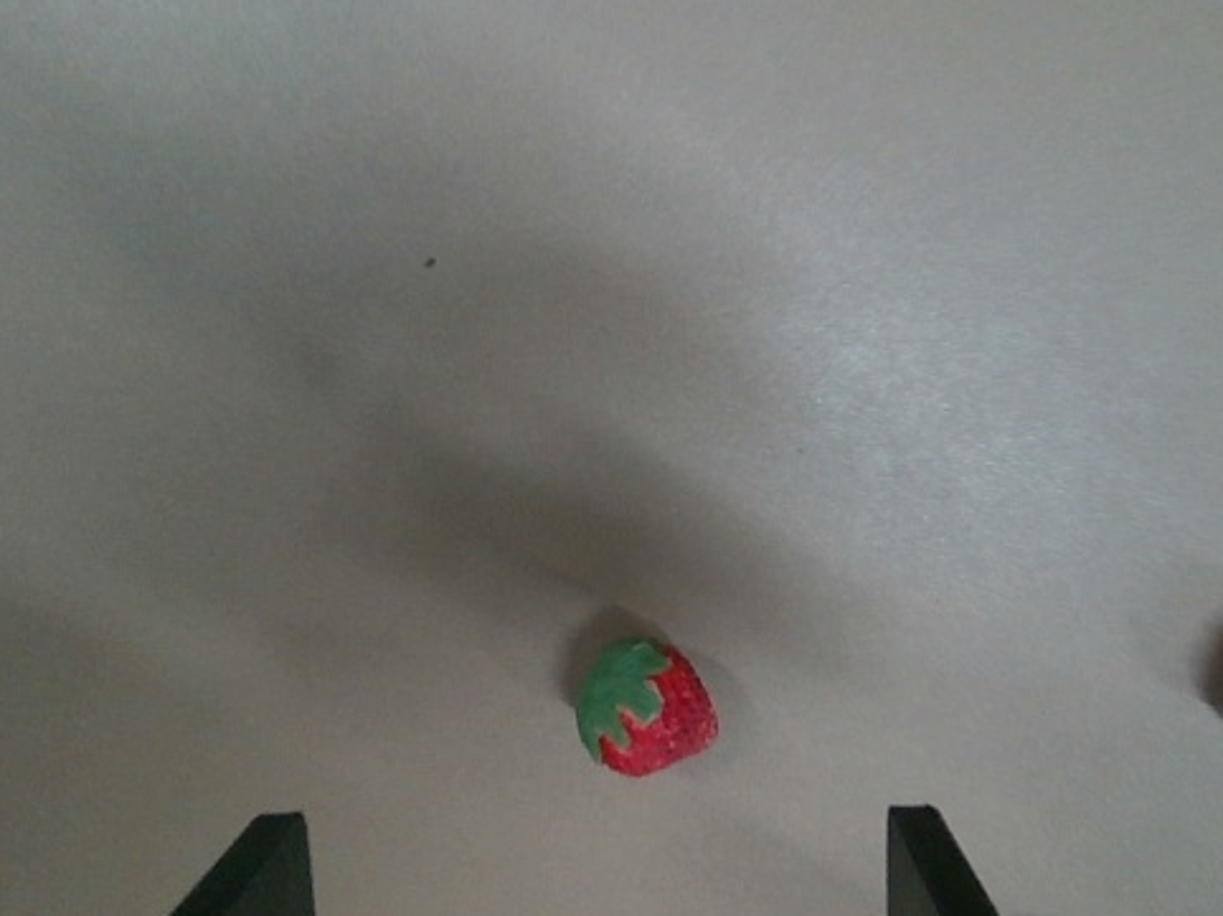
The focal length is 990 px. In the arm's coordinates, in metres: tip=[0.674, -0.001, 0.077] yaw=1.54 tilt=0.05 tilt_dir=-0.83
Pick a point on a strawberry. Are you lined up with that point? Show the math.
Strawberry: at (645, 714)
Spot straight below the gripper: (624, 703)
Offset right in the picture ≈ 0.004 m
Offset up in the picture ≈ -0.002 m
Picture right, in the arm's axes = (cos(yaw), sin(yaw)) = (cos(1.54), sin(1.54)) = (0.031, 1.000)
Picture up, in the arm's axes = (-sin(yaw), cos(yaw)) = (-1.000, 0.031)
Move = offset right × picture right + offset up × picture up = 0.004 × (0.031, 1.000) + (-0.002) × (-1.000, 0.031) = (0.002, 0.004) m
Target = tip + move = (0.674, -0.001) + (0.002, 0.004) = (0.676, 0.003) m
Distance to move = √(0.002² + 0.004²) = 0.004 m
Lined up (within 0.02 m)? 0.004 < 0.02, so yes
